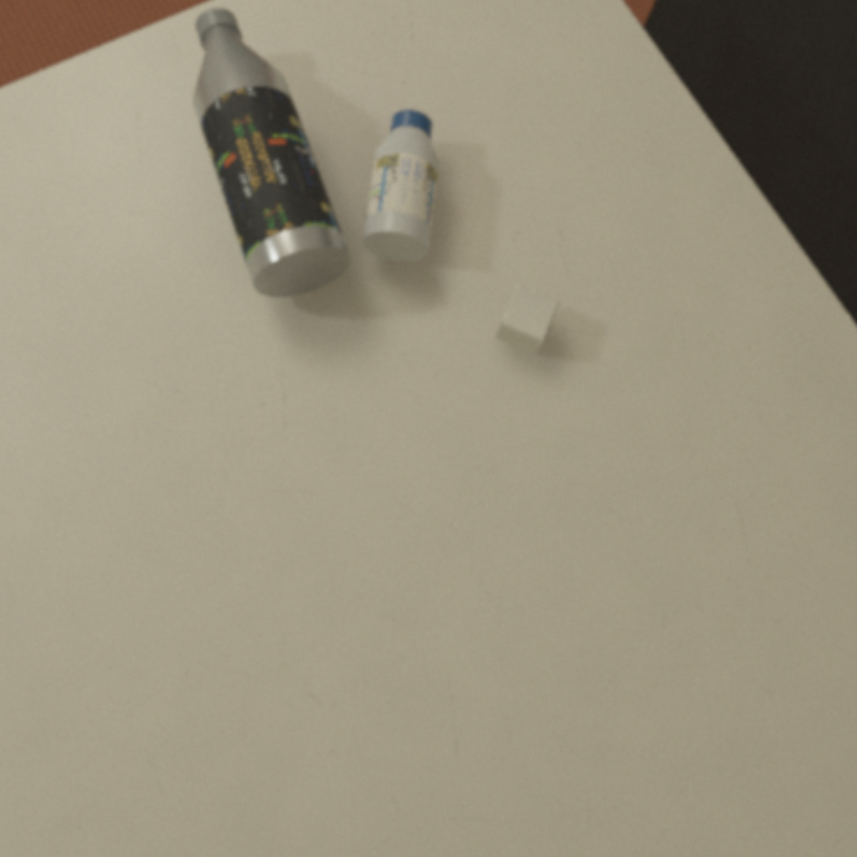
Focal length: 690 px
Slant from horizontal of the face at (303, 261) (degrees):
89
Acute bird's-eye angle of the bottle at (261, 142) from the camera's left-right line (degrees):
70
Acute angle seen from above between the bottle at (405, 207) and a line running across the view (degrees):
83
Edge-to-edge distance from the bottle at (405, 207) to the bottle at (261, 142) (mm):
13
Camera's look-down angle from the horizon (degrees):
79
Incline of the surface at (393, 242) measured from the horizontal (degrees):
88
